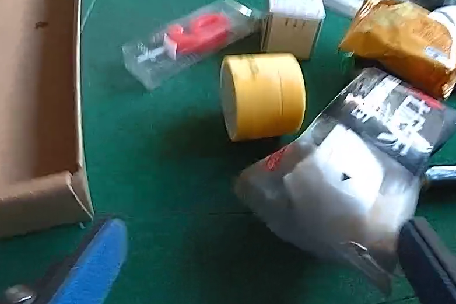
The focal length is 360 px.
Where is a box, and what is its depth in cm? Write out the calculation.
Location: (295, 3)
Edges: (269, 15), (322, 21)
Apparent span = √((322 - 269)² + (21 - 15)²) = 53 px
True span ≈ 3.2 cm
Depth = focal length · true span / apparent span = 360 · 3.2 / 53 = 21.7 cm
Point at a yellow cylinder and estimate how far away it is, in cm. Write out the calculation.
Location: (263, 95)
Edges: (260, 54), (265, 137)
Apparent span = √((265 - 260)² + (137 - 54)²) = 83 px
True span ≈ 3.8 cm
Depth = focal length · true span / apparent span = 360 · 3.8 / 83 = 16.5 cm
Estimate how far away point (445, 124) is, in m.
0.142
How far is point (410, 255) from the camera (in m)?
0.095
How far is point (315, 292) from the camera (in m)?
0.137
